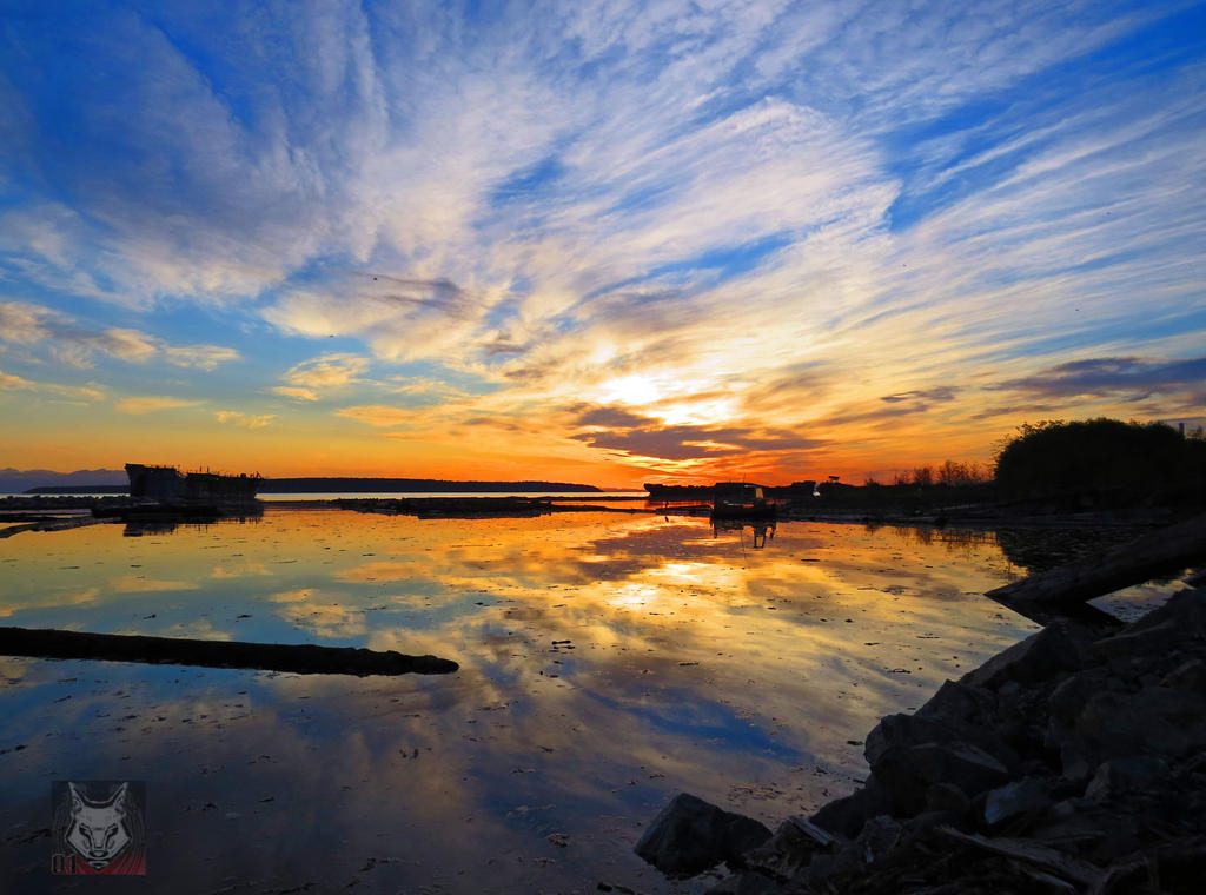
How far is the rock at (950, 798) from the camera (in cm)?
435.2
